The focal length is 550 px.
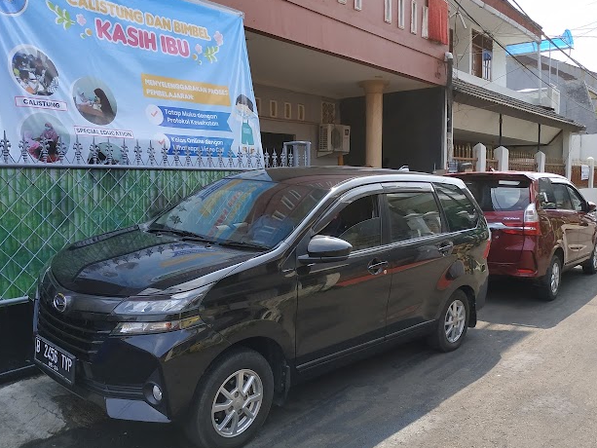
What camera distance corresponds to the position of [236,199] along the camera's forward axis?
431 cm

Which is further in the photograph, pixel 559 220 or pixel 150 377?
pixel 559 220

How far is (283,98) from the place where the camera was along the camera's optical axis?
520 inches

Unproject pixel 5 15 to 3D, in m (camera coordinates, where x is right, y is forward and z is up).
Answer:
(-2.67, 4.96, 1.90)

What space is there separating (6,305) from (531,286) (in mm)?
7011

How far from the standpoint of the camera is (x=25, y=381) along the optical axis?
432 centimetres

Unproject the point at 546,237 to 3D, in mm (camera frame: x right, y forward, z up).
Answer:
(3228, 7201, -171)

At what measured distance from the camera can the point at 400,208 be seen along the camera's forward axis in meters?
4.67

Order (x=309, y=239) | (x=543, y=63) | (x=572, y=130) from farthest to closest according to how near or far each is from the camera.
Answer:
1. (x=543, y=63)
2. (x=572, y=130)
3. (x=309, y=239)

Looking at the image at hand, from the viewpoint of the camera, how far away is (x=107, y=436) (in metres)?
3.53

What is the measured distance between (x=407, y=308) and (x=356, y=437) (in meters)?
1.34

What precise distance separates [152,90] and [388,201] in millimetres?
3205

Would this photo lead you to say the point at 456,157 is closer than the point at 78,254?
No

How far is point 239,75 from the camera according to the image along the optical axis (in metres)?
7.23

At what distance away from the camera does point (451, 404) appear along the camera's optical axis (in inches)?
165

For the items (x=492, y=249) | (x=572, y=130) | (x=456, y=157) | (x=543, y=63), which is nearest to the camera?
(x=492, y=249)

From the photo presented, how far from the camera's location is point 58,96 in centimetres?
534

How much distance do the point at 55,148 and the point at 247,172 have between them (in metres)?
1.92

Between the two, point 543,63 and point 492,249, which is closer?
point 492,249

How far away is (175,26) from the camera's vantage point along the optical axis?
6628 millimetres

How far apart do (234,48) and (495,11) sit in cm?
1372

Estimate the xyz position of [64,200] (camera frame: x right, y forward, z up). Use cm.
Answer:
(-202, 472, 21)

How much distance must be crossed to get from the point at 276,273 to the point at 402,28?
31.3ft
